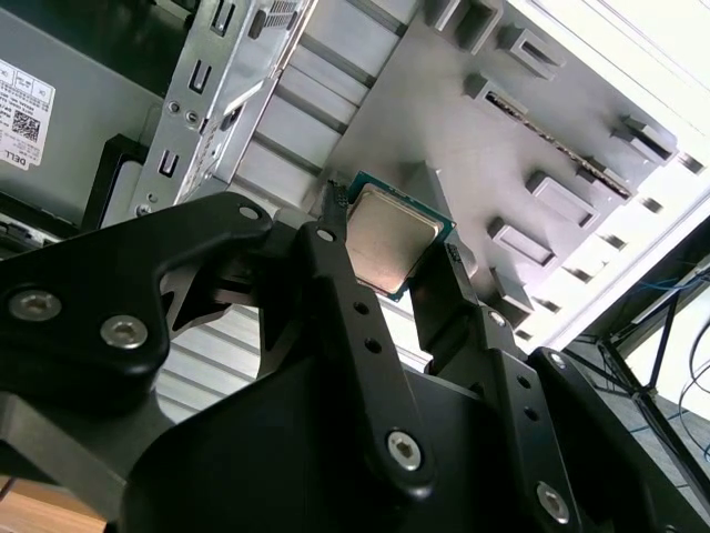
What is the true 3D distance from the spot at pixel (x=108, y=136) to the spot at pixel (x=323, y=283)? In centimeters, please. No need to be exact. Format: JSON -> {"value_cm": 15}
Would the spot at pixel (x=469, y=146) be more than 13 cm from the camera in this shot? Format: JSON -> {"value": true}
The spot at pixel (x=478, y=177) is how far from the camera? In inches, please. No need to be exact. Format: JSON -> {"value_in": 14}
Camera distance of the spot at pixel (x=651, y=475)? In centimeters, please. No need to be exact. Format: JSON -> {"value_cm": 9}
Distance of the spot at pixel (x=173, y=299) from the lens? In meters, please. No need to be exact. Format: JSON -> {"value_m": 0.09}
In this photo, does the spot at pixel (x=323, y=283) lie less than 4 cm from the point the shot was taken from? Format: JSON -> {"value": false}
